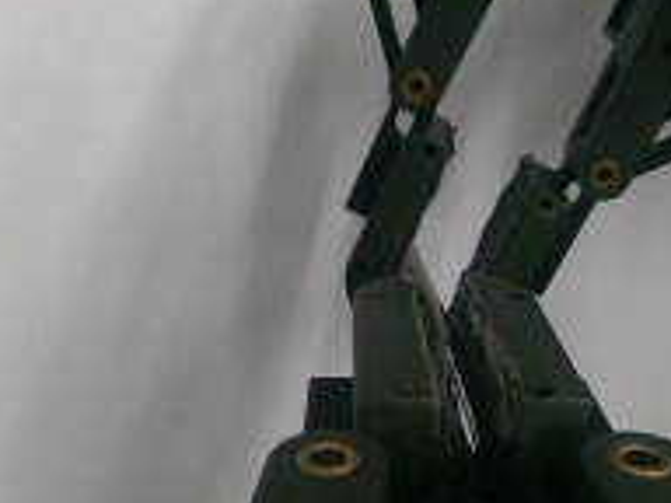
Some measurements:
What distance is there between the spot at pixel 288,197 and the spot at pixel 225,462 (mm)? ~83 mm
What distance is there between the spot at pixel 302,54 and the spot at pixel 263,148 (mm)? ~41 mm
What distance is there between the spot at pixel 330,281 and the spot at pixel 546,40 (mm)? ~126 mm
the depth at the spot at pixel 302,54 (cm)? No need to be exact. About 26 cm from the camera.
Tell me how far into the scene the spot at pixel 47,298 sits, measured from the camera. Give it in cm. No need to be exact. Depth: 21 cm.
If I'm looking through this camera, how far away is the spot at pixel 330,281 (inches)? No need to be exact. The depth is 9 in.
